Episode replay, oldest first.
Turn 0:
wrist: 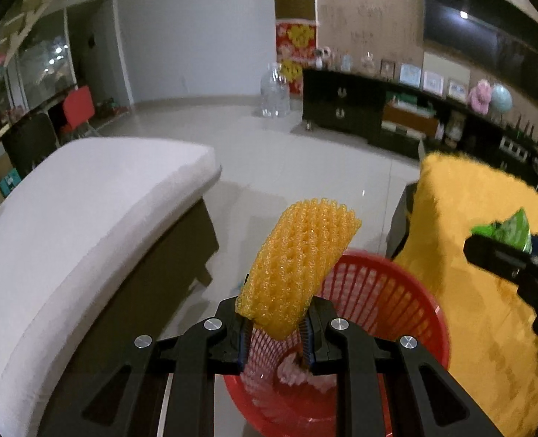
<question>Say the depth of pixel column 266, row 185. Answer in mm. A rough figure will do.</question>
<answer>around 1015 mm</answer>
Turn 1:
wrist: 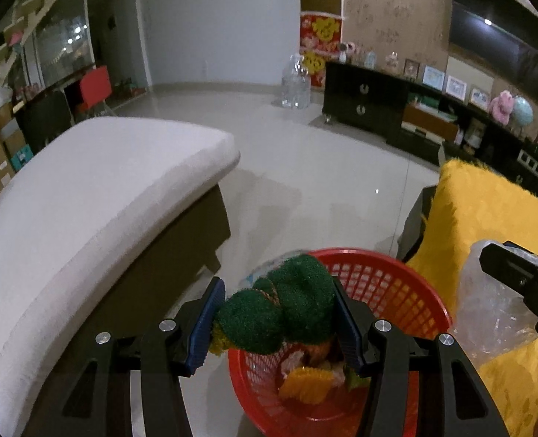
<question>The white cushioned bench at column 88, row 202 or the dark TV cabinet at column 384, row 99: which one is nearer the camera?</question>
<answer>the white cushioned bench</answer>
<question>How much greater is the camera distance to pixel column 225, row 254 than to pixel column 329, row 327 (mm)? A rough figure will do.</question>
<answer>around 625 mm</answer>
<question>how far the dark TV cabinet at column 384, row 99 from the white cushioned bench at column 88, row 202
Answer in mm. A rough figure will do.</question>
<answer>around 1390 mm</answer>
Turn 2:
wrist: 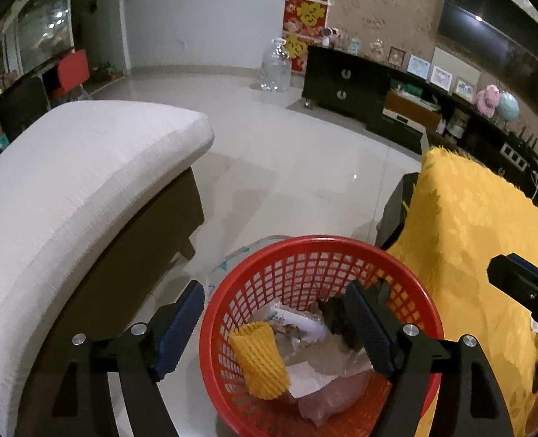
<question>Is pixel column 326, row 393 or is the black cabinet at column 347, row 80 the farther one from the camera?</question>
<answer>the black cabinet at column 347, row 80</answer>
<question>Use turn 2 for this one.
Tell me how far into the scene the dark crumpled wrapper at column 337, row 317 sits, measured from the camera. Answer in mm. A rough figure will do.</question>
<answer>around 198 mm</answer>
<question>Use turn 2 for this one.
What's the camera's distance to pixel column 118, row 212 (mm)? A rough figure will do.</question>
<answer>around 263 mm</answer>
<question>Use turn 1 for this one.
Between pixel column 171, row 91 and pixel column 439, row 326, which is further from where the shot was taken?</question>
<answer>pixel column 171, row 91</answer>
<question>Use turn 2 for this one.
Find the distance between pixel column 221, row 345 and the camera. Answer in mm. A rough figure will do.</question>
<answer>around 165 mm</answer>
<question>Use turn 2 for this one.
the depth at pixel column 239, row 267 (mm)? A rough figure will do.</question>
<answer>around 197 mm</answer>
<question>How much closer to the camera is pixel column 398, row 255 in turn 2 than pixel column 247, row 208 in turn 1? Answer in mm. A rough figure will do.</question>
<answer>524 mm</answer>
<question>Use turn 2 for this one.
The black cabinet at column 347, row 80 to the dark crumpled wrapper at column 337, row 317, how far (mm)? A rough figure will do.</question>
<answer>around 1309 mm</answer>
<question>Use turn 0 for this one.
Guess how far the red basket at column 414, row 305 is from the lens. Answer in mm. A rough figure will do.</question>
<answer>around 193 mm</answer>
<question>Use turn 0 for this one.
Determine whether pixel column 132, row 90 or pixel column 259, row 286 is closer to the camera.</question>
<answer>pixel column 259, row 286</answer>
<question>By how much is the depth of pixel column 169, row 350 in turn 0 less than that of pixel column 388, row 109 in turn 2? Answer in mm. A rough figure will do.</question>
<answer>1049 mm</answer>
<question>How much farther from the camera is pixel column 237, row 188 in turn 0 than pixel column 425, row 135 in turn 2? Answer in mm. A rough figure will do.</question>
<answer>553 mm</answer>
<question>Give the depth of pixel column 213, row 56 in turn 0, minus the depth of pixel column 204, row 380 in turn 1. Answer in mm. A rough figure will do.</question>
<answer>1341 mm</answer>
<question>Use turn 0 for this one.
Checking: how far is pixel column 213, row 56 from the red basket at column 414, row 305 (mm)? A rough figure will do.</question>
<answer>around 2420 mm</answer>
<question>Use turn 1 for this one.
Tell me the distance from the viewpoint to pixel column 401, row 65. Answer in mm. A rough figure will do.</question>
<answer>around 931 mm</answer>
